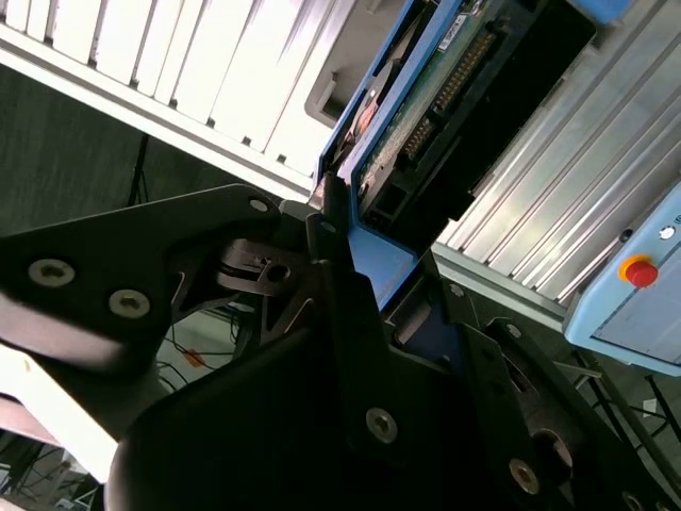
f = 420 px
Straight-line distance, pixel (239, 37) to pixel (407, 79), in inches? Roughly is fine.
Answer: Approximately 12 in.
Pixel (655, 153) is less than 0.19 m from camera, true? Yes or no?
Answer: No.
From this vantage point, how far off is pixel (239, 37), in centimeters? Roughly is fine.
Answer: Approximately 39 cm.
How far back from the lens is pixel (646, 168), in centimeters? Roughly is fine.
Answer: Approximately 46 cm.
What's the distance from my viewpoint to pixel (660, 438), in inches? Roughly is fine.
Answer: Approximately 69 in.
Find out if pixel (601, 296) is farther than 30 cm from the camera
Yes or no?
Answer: Yes.
